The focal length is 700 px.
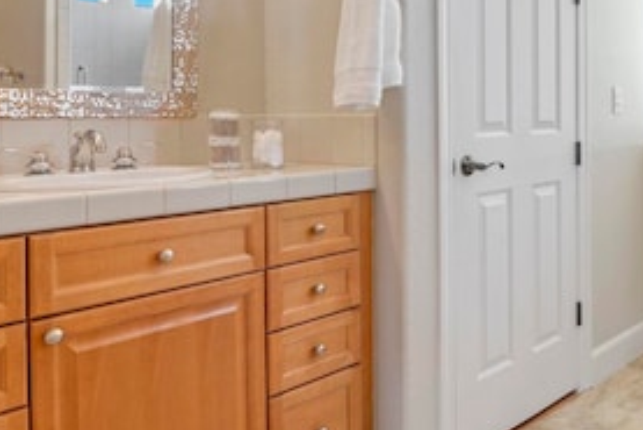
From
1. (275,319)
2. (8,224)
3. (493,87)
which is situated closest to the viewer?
(8,224)

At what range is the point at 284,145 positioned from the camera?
7.66ft

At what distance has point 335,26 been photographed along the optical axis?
212cm

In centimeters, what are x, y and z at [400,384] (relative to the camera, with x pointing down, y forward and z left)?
(47, 204, -24)

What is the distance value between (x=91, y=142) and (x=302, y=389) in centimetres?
88

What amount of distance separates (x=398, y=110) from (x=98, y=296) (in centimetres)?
86

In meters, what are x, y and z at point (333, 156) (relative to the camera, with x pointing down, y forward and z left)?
(-0.18, 2.17, -0.05)

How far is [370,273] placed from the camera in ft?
6.78

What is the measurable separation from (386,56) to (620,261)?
162 centimetres

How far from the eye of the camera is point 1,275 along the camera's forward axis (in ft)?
4.82

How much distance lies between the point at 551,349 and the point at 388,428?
30.7 inches

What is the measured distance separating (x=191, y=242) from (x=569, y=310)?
1.55 metres

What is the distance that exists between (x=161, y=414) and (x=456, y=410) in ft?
2.95

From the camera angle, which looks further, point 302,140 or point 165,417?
point 302,140

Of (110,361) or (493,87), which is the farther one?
(493,87)

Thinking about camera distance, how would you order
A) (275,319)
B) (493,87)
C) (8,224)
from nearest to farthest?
(8,224) → (275,319) → (493,87)

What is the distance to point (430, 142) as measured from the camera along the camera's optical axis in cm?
200

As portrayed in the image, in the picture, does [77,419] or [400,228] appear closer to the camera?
[77,419]

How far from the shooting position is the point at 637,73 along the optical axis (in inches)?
111

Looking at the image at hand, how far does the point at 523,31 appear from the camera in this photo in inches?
89.5

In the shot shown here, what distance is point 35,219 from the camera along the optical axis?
1489 mm

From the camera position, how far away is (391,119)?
1.96 meters

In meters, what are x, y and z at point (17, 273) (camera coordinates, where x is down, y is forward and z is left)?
(0.09, 1.48, 0.54)
